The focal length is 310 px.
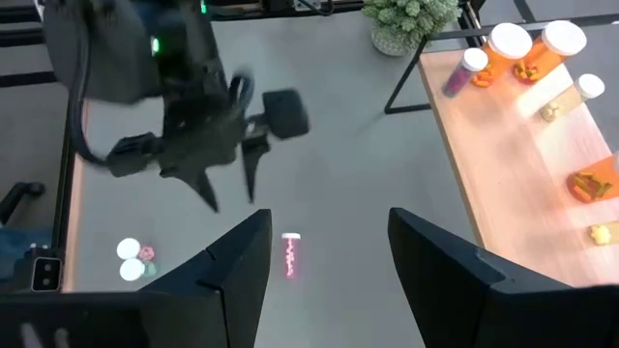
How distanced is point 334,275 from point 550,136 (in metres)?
0.33

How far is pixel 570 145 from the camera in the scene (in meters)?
0.38

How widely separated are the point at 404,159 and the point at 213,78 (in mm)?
362

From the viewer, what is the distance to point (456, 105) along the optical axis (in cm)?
39.0

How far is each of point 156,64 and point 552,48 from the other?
1.329 ft

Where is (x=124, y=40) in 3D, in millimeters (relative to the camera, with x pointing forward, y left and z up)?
(175, 102, 74)

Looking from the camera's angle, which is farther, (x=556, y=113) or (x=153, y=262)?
(x=153, y=262)

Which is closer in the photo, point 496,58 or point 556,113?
point 496,58

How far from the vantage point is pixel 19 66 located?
56.1cm

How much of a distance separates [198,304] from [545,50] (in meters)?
0.45

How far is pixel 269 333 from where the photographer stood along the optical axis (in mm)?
423

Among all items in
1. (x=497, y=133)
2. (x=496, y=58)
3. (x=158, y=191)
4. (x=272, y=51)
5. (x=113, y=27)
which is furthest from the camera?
(x=272, y=51)

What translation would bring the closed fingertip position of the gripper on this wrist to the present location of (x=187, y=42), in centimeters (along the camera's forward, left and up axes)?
(11.3, 9.5, 11.1)

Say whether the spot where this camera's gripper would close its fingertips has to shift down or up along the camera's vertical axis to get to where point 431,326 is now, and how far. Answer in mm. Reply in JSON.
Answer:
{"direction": "down", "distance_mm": 21}

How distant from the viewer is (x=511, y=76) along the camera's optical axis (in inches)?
16.10

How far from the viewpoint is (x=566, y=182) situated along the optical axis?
0.36 meters

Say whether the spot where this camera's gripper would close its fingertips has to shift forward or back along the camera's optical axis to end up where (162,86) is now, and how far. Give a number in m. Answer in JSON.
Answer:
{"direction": "forward", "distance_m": 0.101}

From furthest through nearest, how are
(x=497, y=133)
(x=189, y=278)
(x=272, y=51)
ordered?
(x=272, y=51)
(x=497, y=133)
(x=189, y=278)

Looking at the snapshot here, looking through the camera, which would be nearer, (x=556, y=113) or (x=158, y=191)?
(x=556, y=113)

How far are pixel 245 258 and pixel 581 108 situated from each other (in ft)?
1.62

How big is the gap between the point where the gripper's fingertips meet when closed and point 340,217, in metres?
0.38

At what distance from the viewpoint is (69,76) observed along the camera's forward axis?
0.620 feet

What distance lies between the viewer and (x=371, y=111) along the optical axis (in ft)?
1.81

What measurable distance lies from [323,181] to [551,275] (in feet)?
1.00

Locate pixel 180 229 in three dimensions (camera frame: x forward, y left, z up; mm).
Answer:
(467, 188, -84)

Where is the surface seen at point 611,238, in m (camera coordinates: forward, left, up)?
(0.335, -0.327, -0.070)

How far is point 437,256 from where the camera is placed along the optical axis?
0.08 m
